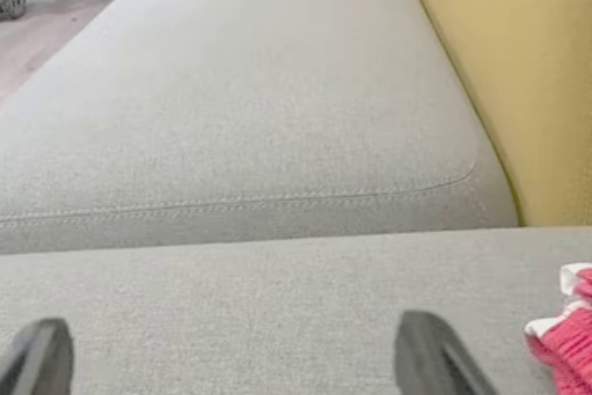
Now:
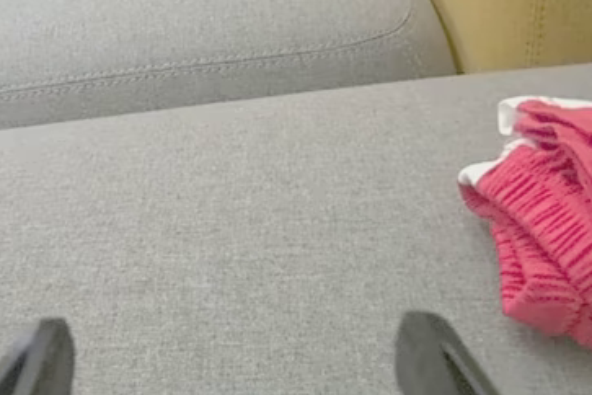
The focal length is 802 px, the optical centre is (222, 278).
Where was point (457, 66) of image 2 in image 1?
[519, 213]
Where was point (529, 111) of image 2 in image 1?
[586, 278]
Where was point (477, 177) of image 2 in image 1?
[542, 330]
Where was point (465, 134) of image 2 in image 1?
[529, 286]
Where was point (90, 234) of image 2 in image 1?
[205, 353]
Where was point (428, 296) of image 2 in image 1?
out of view
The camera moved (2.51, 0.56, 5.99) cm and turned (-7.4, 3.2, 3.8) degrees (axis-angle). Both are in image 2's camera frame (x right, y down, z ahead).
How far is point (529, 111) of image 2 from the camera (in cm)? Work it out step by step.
Match in image 1: (586, 278)
Lens distortion: small
With the camera's turn undone = (586, 278) rotated by (7.4, -3.2, -3.8) degrees = (532, 153)
Disparity in y = 153 - 111 = 42 px
Pixels from centre = 153 - 278 = -125 px
Depth = (focal length · move down - pixels from centre · move ahead) / disparity = (802 · 0.56 - (-125) · 5.99) / 42 = (449.12 - (-748.75)) / 42 = 1197.87 / 42 = 28.5 cm
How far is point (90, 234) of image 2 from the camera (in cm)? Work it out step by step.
Match in image 1: (205, 353)
Lens distortion: small
With the camera's turn undone = (205, 353) rotated by (7.4, -3.2, -3.8) degrees = (162, 252)
Disparity in x = 162 - 90 = 72 px
Pixels from centre = 162 - 222 = -60 px
Depth = (focal length · move right - pixels from centre · move ahead) / disparity = (802 · 2.51 - (-60) · 5.99) / 72 = (2013.02 - (-359.4)) / 72 = 2372.42 / 72 = 33.0 cm
